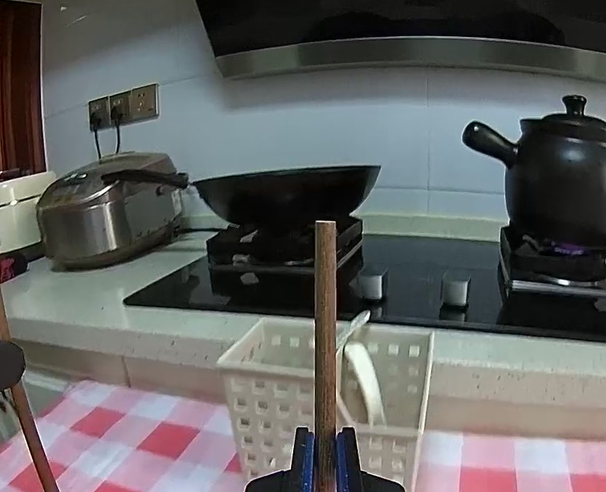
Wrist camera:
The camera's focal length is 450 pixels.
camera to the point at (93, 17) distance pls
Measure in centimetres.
Its depth is about 112.3 cm.
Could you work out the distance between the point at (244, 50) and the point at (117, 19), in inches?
The distance is about 20.3 in.
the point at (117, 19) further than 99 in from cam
Nope.
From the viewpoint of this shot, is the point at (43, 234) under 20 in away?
Nope.
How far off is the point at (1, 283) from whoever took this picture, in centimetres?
It's roughly 83.8 cm from the lens.
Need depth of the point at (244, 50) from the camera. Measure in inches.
About 35.1 in.
